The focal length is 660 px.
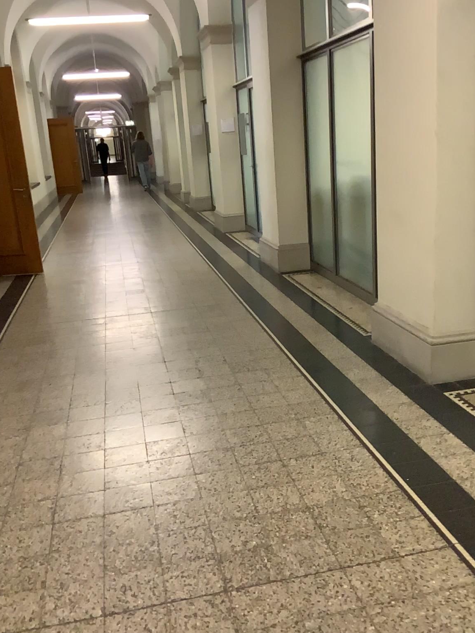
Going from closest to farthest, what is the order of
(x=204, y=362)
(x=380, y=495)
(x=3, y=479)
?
(x=380, y=495), (x=3, y=479), (x=204, y=362)

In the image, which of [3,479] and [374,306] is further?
[374,306]

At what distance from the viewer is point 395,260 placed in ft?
13.7

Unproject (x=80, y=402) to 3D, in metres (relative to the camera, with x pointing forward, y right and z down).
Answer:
(3.88, -0.92, 0.50)

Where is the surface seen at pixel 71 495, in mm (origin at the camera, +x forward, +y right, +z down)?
(2857, -715, 769)

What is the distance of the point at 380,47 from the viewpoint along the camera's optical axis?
148 inches

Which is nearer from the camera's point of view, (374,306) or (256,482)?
(256,482)

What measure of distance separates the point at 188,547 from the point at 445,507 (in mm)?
996

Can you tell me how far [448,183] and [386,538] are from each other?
1990mm

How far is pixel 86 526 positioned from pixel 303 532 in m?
0.85

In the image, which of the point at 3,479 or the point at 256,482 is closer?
the point at 256,482

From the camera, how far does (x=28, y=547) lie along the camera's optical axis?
2520 millimetres

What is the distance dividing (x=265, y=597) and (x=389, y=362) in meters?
2.30

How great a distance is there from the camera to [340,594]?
213 centimetres

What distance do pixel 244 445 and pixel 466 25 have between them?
95.3 inches

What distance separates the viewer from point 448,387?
372 centimetres

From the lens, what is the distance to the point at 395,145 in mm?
3897

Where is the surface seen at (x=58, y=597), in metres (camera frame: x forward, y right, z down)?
(2.24, -0.60, 0.94)

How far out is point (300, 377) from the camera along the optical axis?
401 cm

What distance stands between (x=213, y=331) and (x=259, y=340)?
45 centimetres

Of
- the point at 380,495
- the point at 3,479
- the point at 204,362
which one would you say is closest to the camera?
the point at 380,495

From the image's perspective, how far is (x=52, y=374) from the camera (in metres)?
4.38

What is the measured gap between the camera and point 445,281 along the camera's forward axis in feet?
12.0
